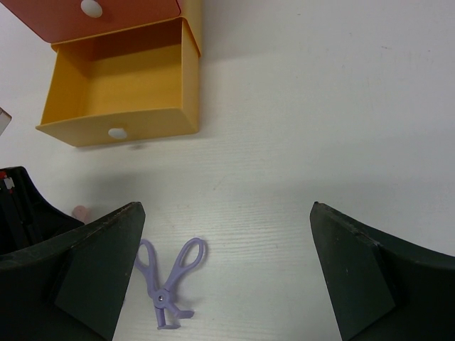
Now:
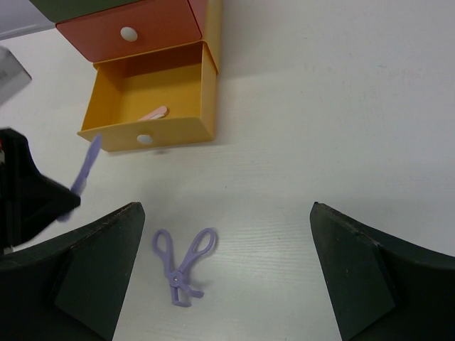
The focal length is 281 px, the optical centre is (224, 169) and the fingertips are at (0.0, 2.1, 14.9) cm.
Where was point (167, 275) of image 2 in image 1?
[152, 295]
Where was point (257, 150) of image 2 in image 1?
[248, 144]
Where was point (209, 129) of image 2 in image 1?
[192, 121]
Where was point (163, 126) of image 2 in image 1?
[138, 118]
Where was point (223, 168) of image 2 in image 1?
[210, 165]
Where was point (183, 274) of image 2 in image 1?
[169, 292]
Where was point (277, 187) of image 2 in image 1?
[273, 187]
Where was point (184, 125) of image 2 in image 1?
[163, 117]
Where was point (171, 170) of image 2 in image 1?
[150, 168]
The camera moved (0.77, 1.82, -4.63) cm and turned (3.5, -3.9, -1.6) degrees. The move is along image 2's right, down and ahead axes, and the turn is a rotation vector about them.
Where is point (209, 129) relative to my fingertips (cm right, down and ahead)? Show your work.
Same point in image 1: (192, 121)
Lens distortion: small
Corrected for the turn = (192, 121) rotated by (-3.5, 3.9, 1.6) degrees = (213, 138)
Shift in y = 138 - 129 = 9 px, too small to triangulate
Depth ≈ 38.1 cm
Right of the camera = (x - centre x) · depth / focal length = (209 - 224) · 38.1 / 281 = -2.0 cm
Down from the camera = (y - centre y) · depth / focal length = (129 - 169) · 38.1 / 281 = -5.4 cm
From the fingertips = (right, down, depth) - fingertips = (-2.0, -5.4, 38.1) - (0.0, 2.1, 14.9) = (-2.0, -7.5, 23.2) cm
Between the fingers? no
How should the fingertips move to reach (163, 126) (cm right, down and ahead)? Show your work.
Same point in image 1: (138, 118)
Lens distortion: small
Corrected for the turn = (138, 118) rotated by (-3.5, 3.9, 1.6) degrees = (160, 134)
Shift in y = 134 - 126 = 8 px, too small to triangulate
Depth ≈ 36.5 cm
Right of the camera = (x - centre x) · depth / focal length = (163 - 224) · 36.5 / 281 = -7.9 cm
Down from the camera = (y - centre y) · depth / focal length = (126 - 169) · 36.5 / 281 = -5.6 cm
From the fingertips = (right, down, depth) - fingertips = (-7.9, -5.6, 36.5) - (0.0, 2.1, 14.9) = (-7.9, -7.7, 21.6) cm
Between the fingers? no
